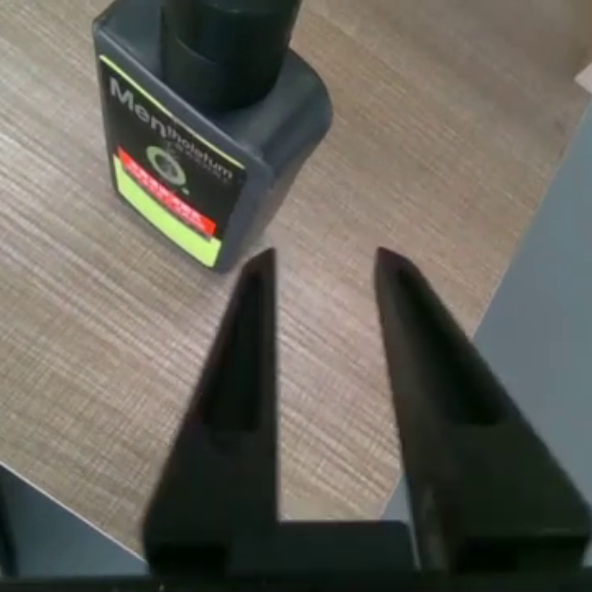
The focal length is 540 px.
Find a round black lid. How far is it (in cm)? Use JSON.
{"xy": [224, 35], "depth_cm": 11.2}
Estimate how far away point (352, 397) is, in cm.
23.6
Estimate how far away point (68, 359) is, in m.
0.210
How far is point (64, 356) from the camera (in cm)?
21.0
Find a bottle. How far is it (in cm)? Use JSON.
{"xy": [217, 106], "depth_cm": 13.5}
